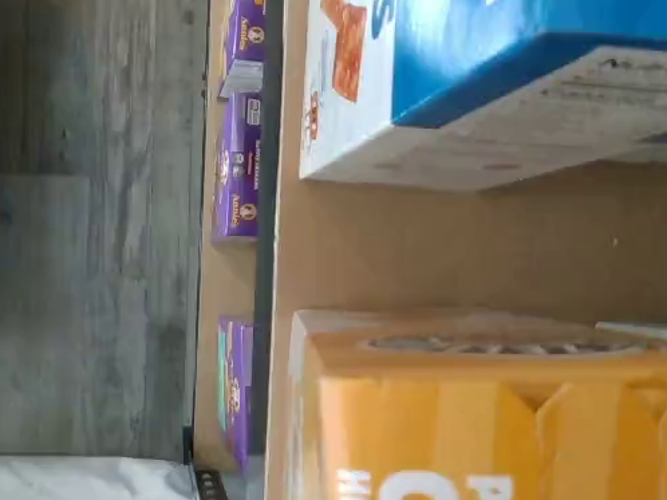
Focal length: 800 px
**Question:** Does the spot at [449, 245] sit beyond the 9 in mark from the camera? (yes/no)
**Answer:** yes

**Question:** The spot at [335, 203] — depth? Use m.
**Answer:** 0.325 m from the camera.

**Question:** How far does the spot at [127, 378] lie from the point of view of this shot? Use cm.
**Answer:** I'd say 101.3 cm.

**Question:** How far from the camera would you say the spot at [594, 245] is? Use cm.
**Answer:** Somewhere near 35.0 cm.

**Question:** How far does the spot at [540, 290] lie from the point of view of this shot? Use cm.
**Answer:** About 34.4 cm.

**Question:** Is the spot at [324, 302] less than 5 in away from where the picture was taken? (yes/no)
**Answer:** no

